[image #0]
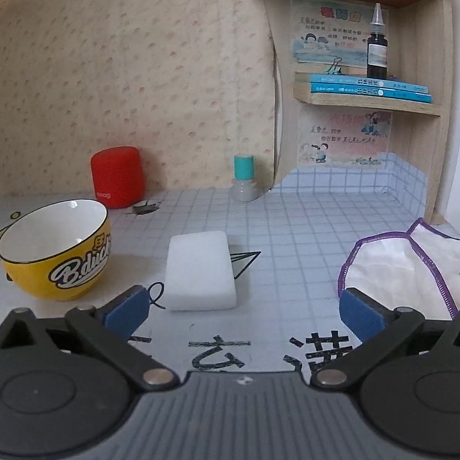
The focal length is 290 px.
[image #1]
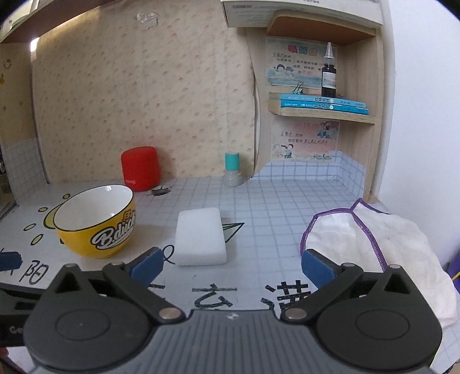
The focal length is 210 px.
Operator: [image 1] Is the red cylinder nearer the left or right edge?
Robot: left
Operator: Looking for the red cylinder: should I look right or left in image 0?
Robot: left
